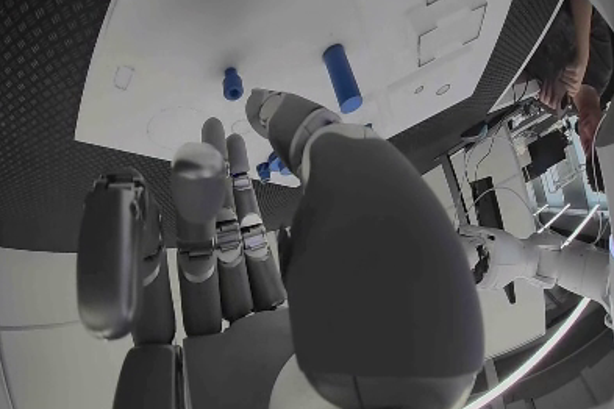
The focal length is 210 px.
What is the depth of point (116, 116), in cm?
13.4
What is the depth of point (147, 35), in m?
0.09
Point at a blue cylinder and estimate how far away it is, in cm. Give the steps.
Location: (342, 78)
Edges: (331, 45), (353, 110)
Size in the image = √((353 - 331)² + (110 - 45)²) = 69 px
Actual size ≈ 4.3 cm
Distance = focal length × actual size / size in the image = 210 × 4.3 / 69 = 13.1 cm
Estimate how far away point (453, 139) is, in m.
0.58
